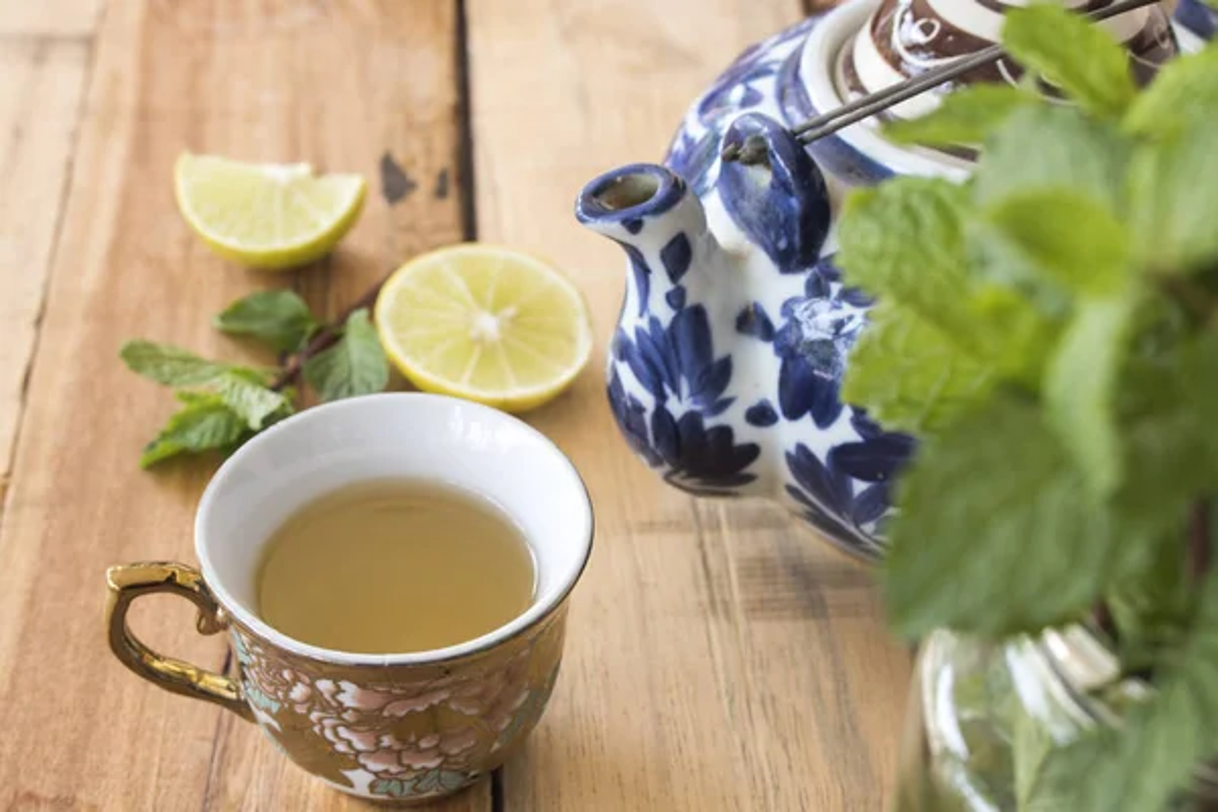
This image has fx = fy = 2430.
est. length of the white cup rim	7.8cm
length of the lemon slice at [484, 325]	5.7cm
width across the floral patterned teacup at [364, 691]	8.4cm
true width of the mint leaf at [997, 530]	3.2cm
sensor-to-mint leaf at [997, 530] distance	34.8cm
